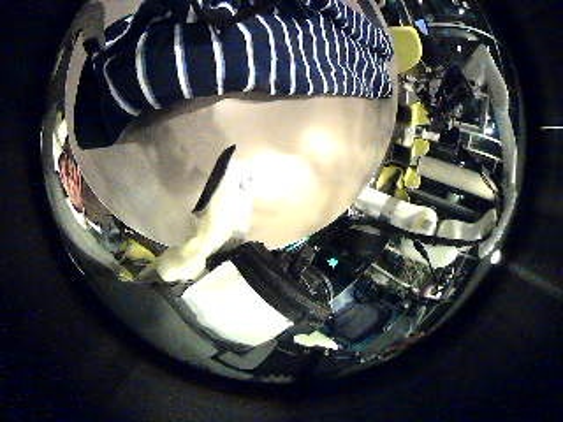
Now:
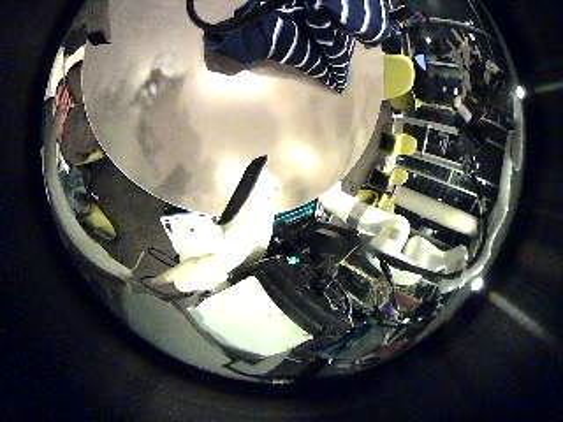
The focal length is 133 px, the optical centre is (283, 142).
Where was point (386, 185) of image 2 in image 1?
[409, 158]
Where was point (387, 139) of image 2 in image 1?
[404, 111]
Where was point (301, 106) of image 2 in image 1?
[327, 131]
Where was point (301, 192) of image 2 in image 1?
[335, 208]
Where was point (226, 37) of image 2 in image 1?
moved
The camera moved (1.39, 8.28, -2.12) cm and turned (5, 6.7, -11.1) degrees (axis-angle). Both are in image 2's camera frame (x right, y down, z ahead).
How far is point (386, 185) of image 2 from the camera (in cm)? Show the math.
Match in image 1: (409, 158)
Lens distortion: too large to triangulate
Depth: about 255.8 cm
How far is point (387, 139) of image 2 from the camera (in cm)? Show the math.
Match in image 1: (404, 111)
Lens distortion: too large to triangulate
Depth: about 242.5 cm
